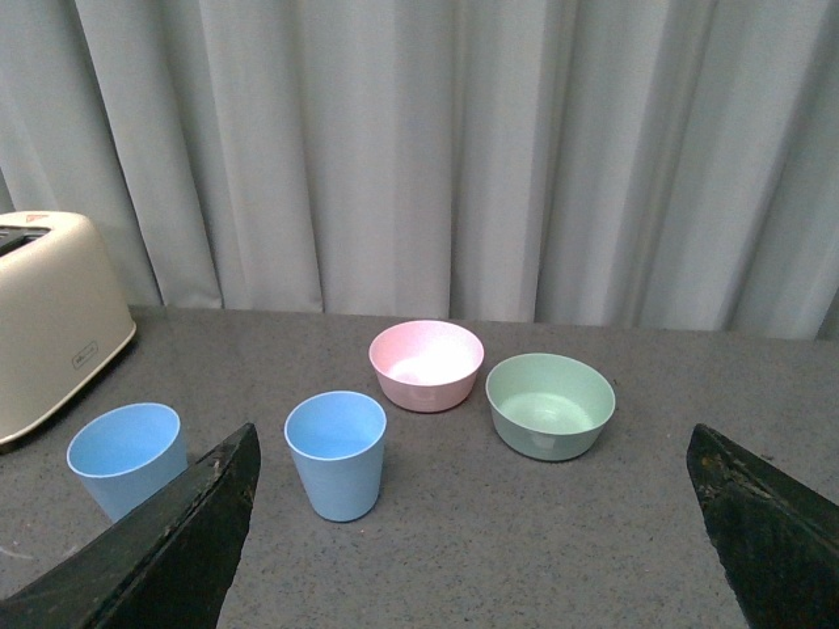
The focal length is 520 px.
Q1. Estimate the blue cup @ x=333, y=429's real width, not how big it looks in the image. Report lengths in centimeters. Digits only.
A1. 6.5

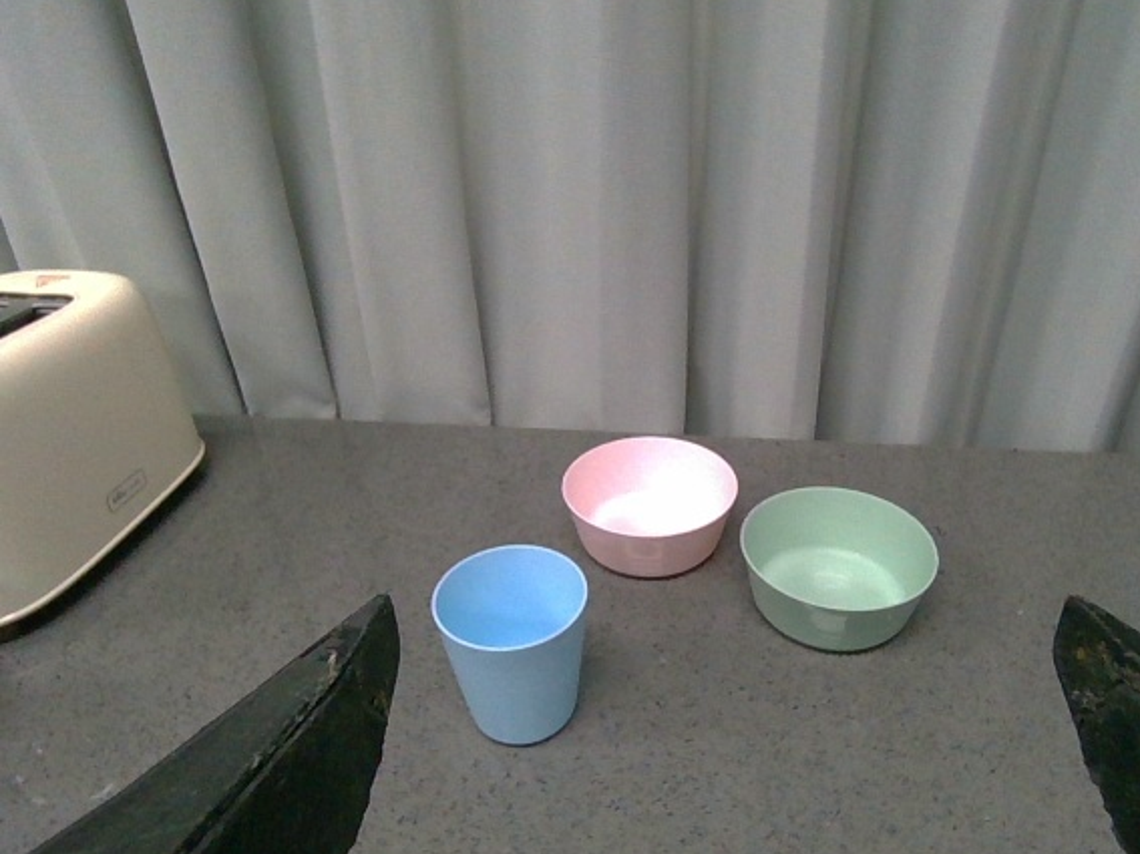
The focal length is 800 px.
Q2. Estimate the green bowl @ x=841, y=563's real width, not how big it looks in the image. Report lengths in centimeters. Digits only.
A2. 11.5

